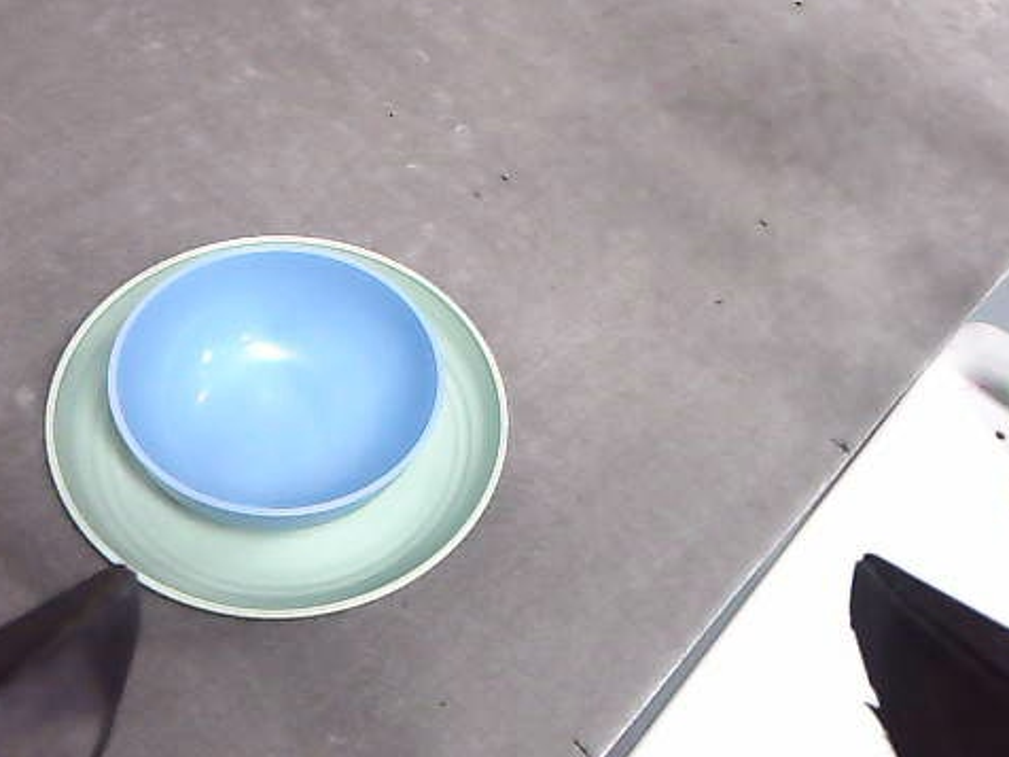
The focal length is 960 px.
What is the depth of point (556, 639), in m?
0.418
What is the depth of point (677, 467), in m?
0.482
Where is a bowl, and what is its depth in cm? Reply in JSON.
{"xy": [274, 380], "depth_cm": 46.7}
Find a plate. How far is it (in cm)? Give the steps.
Location: (463, 461)
Opposite edges: (45, 428), (507, 428)
Size in the image = 507 - 45 = 462 px
Actual size ≈ 20.1 cm
Distance from the camera = focal length * actual size / size in the image = 960 * 20.1 / 462 = 41.8 cm
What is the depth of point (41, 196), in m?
0.506
